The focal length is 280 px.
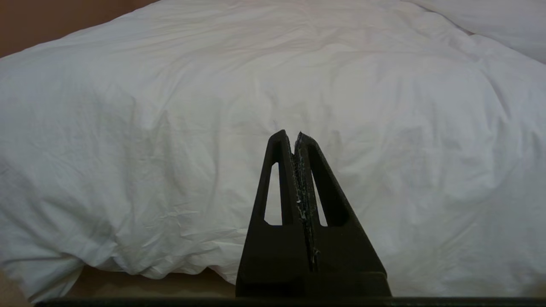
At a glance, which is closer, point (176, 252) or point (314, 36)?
point (176, 252)

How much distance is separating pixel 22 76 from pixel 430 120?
0.737m

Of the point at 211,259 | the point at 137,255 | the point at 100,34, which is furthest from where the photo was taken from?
the point at 100,34

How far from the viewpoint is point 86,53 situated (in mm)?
551

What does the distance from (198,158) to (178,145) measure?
1.61 inches

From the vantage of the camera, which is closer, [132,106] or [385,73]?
[132,106]

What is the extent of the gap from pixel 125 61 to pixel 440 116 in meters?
0.589

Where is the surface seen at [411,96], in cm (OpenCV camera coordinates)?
(24.0, -10.3, 47.8)

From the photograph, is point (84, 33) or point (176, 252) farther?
point (84, 33)

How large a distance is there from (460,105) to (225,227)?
17.73 inches

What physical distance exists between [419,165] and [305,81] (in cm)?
24.2

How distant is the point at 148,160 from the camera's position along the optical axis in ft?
1.536

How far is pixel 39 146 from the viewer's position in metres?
0.473

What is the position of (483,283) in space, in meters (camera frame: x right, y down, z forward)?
(0.402, 0.247, 0.523)

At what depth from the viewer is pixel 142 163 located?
470 mm

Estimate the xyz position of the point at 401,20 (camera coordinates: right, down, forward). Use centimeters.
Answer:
(42.2, -44.4, 90.0)

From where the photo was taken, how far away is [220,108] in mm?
464

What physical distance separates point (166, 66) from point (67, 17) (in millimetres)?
1677

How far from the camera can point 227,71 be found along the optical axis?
49.9cm

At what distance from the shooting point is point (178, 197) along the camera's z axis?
0.464m

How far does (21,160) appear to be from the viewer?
0.472 m

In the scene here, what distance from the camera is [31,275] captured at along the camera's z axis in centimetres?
52.7

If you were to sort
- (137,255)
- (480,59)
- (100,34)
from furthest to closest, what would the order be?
(100,34) > (480,59) > (137,255)
